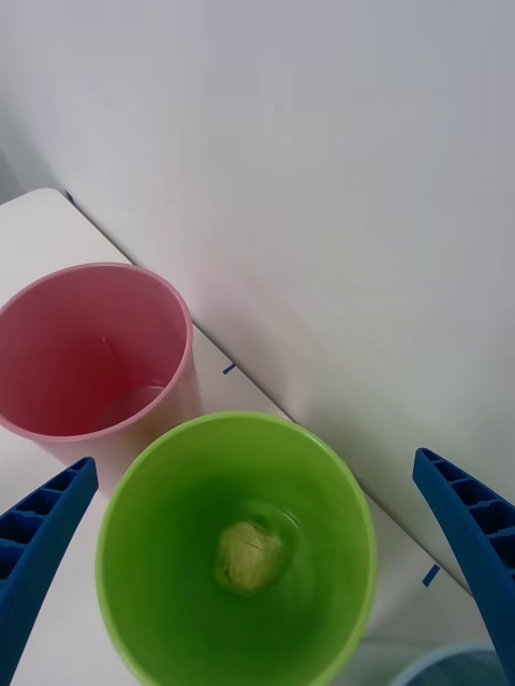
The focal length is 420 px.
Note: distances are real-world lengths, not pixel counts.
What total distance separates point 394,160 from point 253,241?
174 mm

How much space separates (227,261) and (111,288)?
4.84 inches

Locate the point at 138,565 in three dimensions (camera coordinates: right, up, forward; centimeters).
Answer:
(-8.2, -15.7, 30.0)

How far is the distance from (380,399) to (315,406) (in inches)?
4.48

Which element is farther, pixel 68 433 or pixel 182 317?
pixel 68 433

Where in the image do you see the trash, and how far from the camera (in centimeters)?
(249,555), 41.5 centimeters

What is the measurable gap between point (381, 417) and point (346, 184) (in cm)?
21.4

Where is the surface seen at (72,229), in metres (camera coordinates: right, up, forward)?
(-0.313, 0.202, 0.727)

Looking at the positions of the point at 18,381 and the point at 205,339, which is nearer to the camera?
the point at 18,381

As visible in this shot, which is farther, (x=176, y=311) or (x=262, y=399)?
(x=262, y=399)

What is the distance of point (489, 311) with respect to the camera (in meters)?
0.240

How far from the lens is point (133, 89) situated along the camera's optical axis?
0.399 meters

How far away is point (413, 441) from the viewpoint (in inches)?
14.51

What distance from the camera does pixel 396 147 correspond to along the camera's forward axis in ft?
0.748

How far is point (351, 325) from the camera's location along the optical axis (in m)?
0.347

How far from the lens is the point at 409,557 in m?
0.451

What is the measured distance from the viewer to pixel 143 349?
1.547ft

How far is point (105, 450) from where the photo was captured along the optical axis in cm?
31.4
